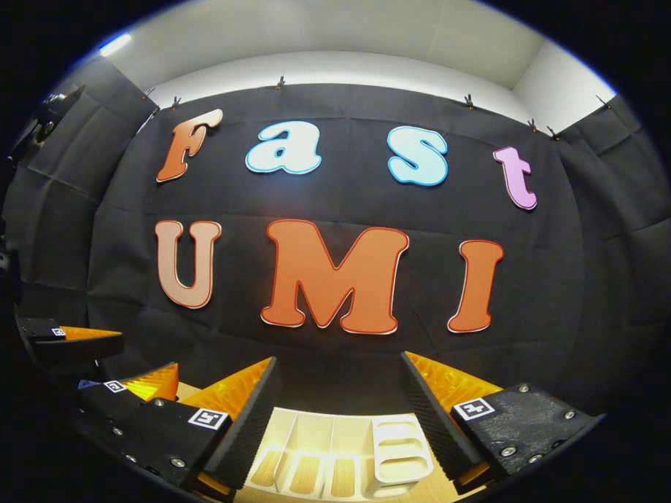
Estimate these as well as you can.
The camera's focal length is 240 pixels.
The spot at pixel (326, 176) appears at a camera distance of 61 centimeters.
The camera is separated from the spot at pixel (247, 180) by 62 centimeters.
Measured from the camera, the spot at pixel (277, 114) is 65 centimeters away.
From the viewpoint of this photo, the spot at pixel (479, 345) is 56 centimeters away.
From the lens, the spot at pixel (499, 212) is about 59 centimeters away.
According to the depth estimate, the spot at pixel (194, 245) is 61 centimeters from the camera.
